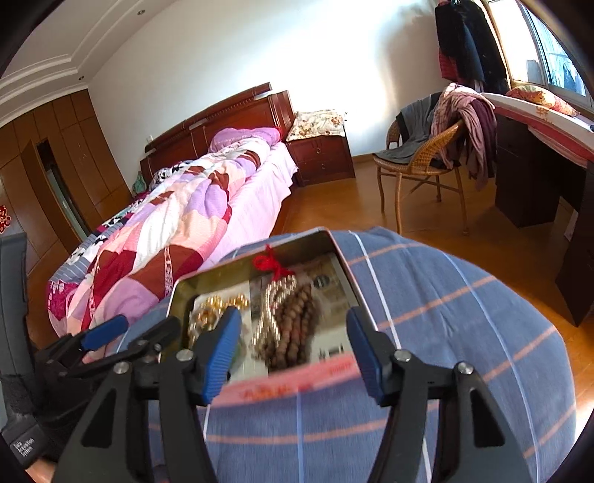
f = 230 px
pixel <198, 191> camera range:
0.8m
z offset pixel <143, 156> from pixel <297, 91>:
0.6m
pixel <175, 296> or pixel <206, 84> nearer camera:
pixel <175, 296>
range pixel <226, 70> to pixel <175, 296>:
2.5m
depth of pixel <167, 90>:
1.9m
